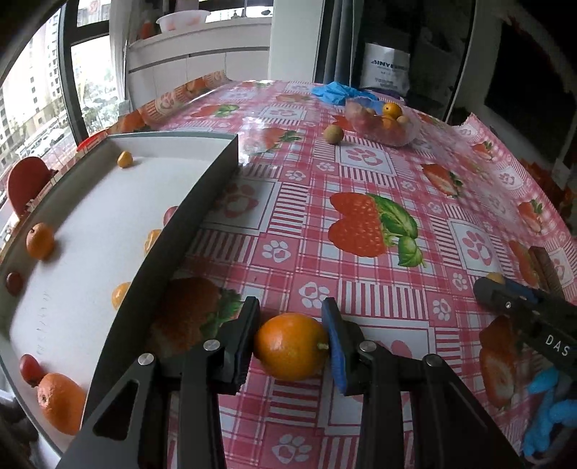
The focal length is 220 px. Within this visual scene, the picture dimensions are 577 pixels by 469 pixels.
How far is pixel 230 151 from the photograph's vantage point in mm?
185

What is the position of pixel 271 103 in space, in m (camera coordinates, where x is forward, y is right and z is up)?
(0.378, -0.038, 0.287)

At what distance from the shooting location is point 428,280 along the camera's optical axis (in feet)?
0.491

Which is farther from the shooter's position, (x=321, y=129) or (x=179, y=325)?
(x=321, y=129)

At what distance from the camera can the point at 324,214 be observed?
0.184m

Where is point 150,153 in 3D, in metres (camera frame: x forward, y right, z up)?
(0.221, -0.176, 0.116)

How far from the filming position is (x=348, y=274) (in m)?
0.149

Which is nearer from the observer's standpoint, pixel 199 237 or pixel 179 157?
pixel 199 237

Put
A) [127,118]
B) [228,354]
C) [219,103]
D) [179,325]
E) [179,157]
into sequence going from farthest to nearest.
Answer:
[219,103] > [127,118] > [179,157] > [179,325] > [228,354]

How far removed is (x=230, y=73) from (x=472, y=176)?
57.44 inches

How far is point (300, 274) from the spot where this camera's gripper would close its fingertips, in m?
0.024

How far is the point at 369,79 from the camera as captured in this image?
992 mm

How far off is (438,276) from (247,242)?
15.5 cm

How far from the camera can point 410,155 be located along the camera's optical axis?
0.286 meters

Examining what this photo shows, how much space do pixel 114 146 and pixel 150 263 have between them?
24.8cm

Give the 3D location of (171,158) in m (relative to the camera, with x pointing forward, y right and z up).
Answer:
(0.220, -0.141, 0.103)

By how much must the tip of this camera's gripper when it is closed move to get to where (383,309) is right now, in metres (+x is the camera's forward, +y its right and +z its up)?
(0.003, 0.062, -0.007)

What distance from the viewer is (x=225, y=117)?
0.315 metres

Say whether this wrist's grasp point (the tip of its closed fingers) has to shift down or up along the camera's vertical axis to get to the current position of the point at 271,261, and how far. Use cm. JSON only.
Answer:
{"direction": "up", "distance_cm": 2.5}

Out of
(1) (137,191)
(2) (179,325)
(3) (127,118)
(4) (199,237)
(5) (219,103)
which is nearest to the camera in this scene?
(2) (179,325)

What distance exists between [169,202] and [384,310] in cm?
19.3

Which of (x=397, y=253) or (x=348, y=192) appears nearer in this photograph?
(x=397, y=253)

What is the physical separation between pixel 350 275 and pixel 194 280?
0.106m

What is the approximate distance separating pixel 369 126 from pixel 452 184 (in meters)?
0.148

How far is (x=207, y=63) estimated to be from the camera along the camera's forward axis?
3.321 ft

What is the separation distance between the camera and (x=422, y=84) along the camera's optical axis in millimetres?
1149

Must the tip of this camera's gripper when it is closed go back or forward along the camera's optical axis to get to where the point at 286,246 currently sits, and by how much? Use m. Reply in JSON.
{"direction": "forward", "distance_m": 0.030}
